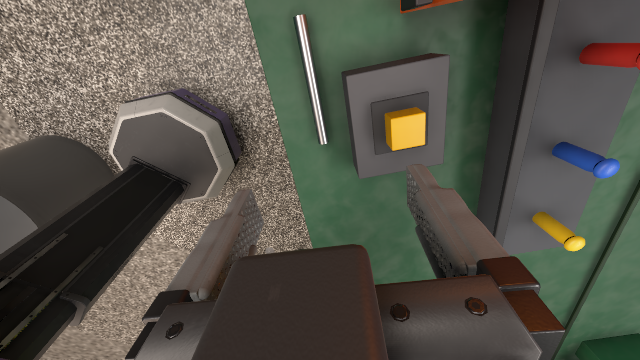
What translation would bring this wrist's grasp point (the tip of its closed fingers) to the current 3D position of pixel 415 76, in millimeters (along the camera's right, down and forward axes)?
(105, -131, 132)

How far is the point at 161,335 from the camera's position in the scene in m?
0.068

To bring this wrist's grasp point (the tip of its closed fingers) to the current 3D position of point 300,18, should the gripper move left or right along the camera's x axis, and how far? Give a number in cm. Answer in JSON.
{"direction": "left", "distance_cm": 2.9}

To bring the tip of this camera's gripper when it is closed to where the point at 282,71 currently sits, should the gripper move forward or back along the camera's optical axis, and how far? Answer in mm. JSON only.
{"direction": "forward", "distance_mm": 170}

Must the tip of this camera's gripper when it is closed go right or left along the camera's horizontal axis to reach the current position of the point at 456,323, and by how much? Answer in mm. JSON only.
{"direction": "right", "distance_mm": 25}

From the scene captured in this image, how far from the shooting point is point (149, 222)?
0.871 m

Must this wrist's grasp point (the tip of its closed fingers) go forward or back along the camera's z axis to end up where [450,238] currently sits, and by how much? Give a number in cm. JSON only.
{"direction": "back", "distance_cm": 6.6}

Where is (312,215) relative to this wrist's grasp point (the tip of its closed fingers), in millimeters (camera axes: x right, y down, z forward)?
(-20, 53, 286)

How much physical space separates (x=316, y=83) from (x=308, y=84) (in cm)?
1.1

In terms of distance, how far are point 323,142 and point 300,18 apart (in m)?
0.154

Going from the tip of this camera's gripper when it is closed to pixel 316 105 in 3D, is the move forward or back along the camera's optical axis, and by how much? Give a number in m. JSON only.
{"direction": "forward", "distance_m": 0.177}

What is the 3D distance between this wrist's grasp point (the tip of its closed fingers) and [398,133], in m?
0.169

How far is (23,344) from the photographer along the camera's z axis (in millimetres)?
505

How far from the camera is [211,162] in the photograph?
42.04 inches

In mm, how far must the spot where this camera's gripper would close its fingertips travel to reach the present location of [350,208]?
289

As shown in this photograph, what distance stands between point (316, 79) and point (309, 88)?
1.4 cm

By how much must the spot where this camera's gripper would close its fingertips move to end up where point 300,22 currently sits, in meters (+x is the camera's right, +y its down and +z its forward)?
(-0.029, -0.193, 0.131)

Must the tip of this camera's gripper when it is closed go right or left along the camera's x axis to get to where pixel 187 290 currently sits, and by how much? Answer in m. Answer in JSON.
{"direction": "left", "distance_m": 0.055}

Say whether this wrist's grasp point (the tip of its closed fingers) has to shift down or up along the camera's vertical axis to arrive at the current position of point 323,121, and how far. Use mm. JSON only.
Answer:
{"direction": "up", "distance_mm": 92}

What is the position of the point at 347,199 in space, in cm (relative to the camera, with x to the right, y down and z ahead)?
(4.8, 3.4, 43.0)
